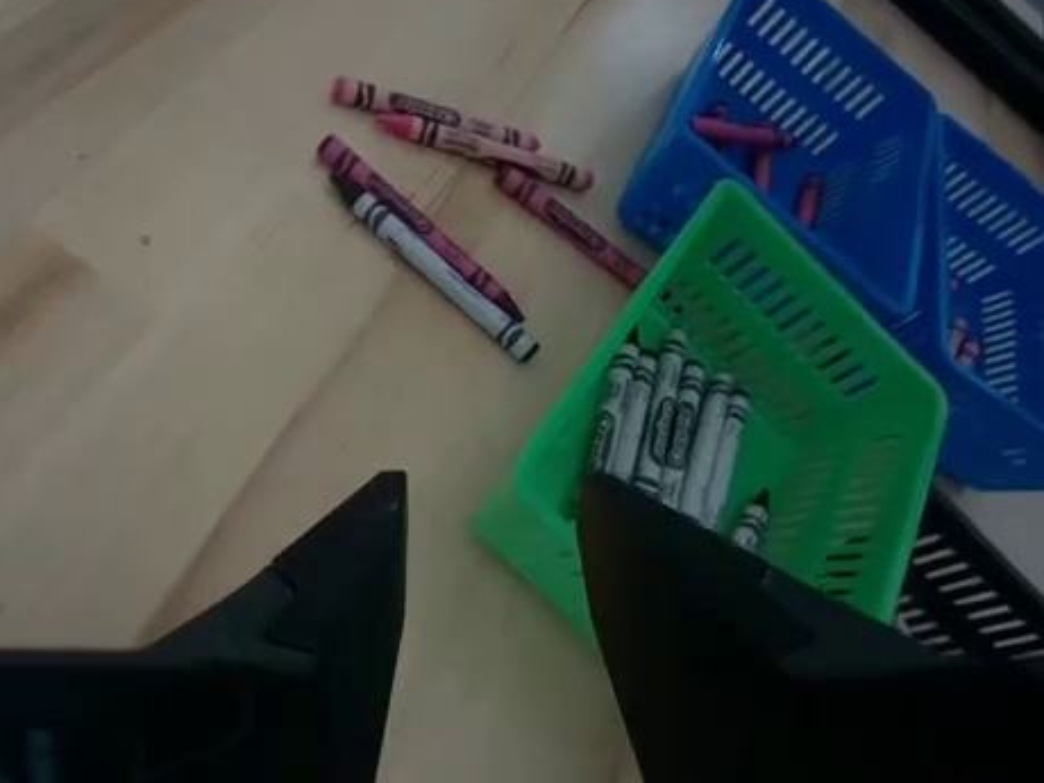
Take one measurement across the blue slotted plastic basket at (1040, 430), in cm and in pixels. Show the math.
True size ≈ 16.4 cm
Edge pixels: (974, 136), (1031, 488)
Size in pixels = √((1031 - 974)² + (488 - 136)²) = 357 px
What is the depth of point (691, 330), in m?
0.284
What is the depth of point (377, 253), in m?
0.249
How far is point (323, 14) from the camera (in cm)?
28.0
